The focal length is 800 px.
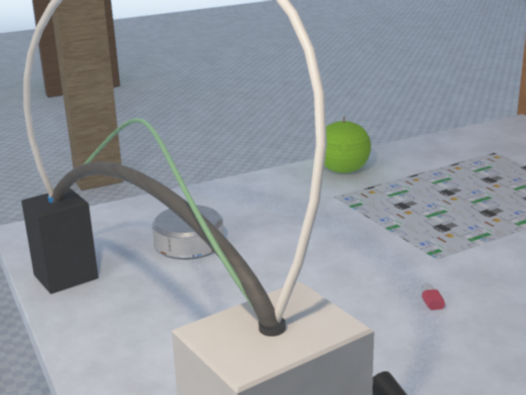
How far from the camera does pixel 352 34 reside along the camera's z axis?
15.326 feet

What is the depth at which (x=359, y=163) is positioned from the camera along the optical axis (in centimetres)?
113.1

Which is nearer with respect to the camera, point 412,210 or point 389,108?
point 412,210

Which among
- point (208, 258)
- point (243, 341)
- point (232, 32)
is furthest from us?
point (232, 32)

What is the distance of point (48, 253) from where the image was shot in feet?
2.79

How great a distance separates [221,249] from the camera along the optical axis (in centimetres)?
54.7

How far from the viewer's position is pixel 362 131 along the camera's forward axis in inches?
44.54

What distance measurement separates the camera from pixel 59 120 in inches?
133.23

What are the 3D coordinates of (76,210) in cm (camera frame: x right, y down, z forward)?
(-20.0, 1.4, 85.2)

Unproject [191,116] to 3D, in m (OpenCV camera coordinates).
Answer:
(-0.306, -0.344, 3.384)

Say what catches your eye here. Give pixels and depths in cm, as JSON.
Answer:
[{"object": "plug", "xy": [431, 297], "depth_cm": 82.0}]

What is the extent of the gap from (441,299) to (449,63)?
3394 mm

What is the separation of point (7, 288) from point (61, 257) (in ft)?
4.42

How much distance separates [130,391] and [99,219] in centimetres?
37.0

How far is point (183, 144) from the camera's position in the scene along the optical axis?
10.091 ft

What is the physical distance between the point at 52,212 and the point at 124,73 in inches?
129.90

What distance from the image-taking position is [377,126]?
320.2cm

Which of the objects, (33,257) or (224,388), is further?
(33,257)
